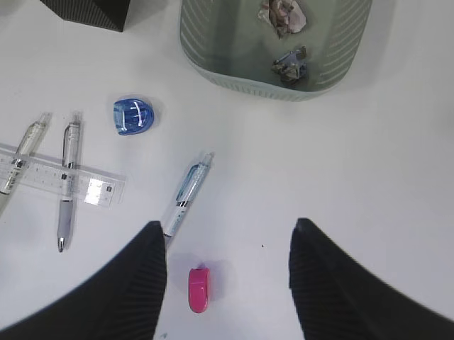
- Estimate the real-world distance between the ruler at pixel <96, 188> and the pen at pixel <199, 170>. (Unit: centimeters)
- roughly 11.4 centimeters
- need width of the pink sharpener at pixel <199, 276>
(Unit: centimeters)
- Maybe 2.0 centimeters.
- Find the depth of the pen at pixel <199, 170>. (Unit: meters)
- 0.369 meters from the camera.
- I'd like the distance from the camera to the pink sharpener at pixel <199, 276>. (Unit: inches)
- 13.6 inches.
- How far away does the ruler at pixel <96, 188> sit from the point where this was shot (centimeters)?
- Estimated at 38.0 centimeters.
